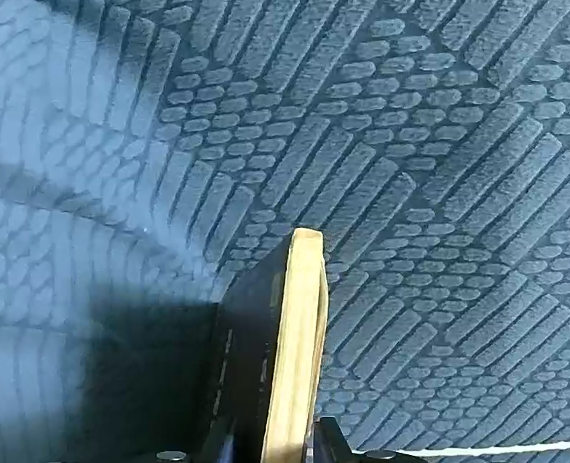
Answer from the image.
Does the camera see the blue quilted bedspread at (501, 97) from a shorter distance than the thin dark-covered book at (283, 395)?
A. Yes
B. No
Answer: B
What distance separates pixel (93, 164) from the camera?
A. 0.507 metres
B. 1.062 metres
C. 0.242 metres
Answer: C
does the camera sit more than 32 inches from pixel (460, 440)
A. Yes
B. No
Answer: B
